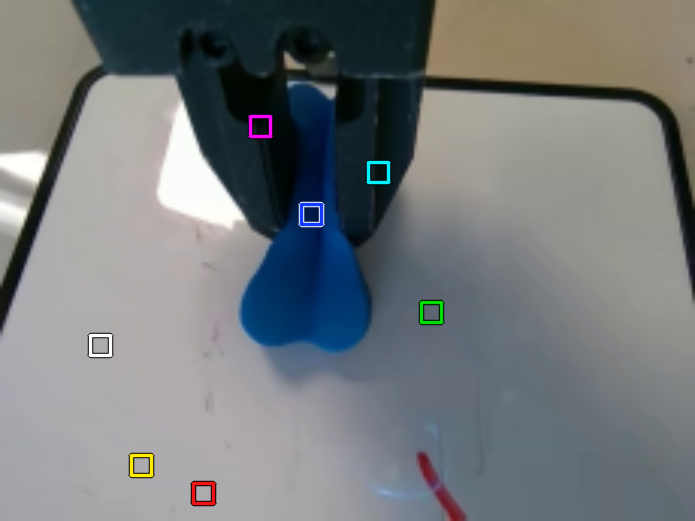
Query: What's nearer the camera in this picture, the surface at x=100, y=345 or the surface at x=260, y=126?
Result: surface at x=260, y=126
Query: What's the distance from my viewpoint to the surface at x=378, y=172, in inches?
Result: 3.6
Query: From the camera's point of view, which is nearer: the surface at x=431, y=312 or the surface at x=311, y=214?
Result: surface at x=311, y=214
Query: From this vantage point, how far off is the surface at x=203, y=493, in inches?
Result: 5.0
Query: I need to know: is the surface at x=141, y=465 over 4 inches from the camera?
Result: Yes.
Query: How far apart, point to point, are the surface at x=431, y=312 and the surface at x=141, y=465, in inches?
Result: 4.1
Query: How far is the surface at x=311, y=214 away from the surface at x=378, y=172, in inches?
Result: 1.1
